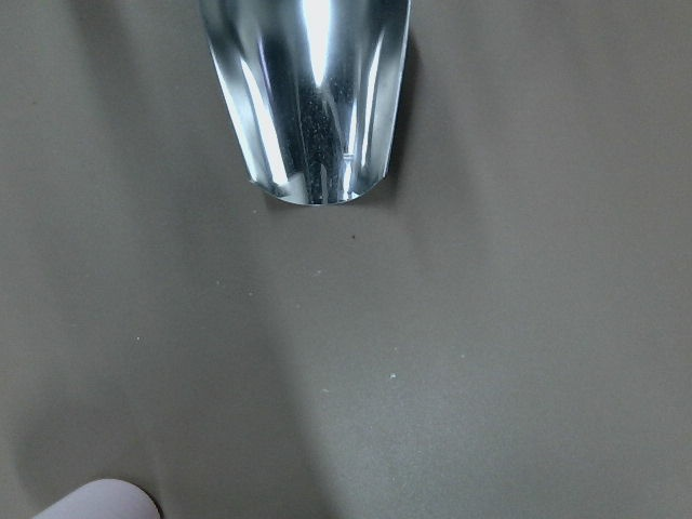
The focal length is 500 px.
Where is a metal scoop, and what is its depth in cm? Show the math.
Pixel: (308, 97)
Edge pixels: (225, 102), (398, 102)
Apparent size = 398 - 225 = 173 px
True size ≈ 8.4 cm
Distance = focal length × true size / apparent size = 500 × 8.4 / 173 = 24.3 cm
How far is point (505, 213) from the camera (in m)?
0.27
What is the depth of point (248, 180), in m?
0.27
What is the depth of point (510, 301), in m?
0.27
